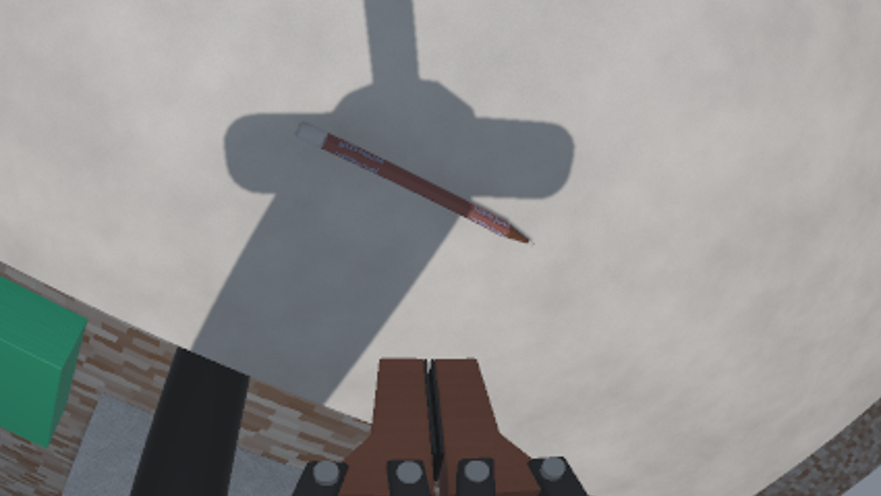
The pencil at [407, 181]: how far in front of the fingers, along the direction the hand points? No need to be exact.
11 centimeters.

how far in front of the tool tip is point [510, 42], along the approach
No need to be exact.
12 centimeters.

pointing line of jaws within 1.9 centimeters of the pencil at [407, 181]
Yes.

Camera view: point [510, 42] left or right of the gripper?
Right.

